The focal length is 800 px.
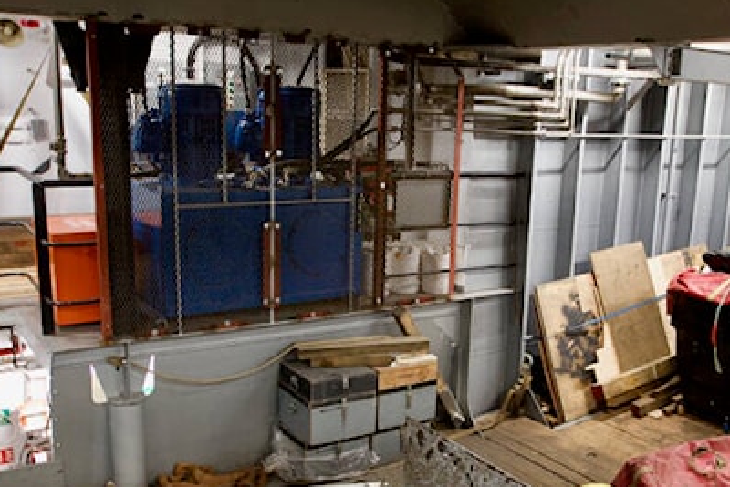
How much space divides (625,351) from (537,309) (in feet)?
3.24

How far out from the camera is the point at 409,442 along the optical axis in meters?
4.35

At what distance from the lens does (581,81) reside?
23.9 ft

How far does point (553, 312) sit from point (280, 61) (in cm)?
311

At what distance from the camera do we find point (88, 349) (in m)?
4.88

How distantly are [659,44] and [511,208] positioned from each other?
7.96 ft

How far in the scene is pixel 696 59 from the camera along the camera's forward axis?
6.38 metres

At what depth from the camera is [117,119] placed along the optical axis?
4822 mm

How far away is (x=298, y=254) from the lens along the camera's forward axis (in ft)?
18.2

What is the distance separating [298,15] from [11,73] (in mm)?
4442

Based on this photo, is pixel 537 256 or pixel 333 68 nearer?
pixel 333 68

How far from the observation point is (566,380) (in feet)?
21.8

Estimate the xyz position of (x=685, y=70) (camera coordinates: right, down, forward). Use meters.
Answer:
(2.52, -1.34, 6.29)

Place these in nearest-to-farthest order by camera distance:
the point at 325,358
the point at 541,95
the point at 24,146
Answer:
the point at 325,358 < the point at 541,95 < the point at 24,146

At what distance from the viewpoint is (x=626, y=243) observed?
7.84 metres

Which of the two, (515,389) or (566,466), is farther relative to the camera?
(515,389)

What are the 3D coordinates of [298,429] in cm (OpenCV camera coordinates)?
(-44, 127, 533)

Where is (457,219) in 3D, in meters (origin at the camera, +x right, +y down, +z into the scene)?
(0.73, -0.17, 6.26)

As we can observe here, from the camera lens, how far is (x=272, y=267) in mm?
5401

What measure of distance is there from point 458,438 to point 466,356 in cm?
70

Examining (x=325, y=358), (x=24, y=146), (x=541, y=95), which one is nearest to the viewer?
(x=325, y=358)

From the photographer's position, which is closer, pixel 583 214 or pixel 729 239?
pixel 583 214

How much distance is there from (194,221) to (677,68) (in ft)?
12.9
